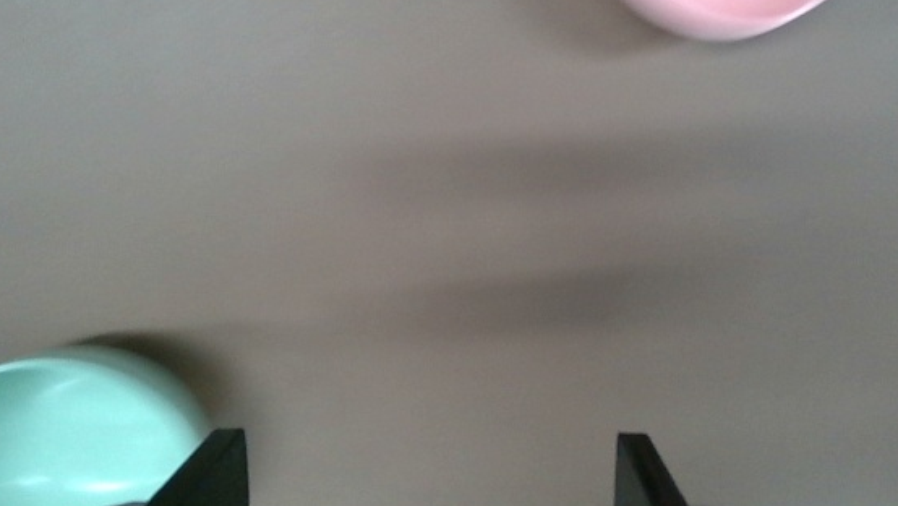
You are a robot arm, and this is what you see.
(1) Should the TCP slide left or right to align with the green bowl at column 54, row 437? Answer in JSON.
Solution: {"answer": "left"}
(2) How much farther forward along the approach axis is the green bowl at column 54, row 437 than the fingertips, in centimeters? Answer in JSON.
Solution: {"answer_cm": 17.0}
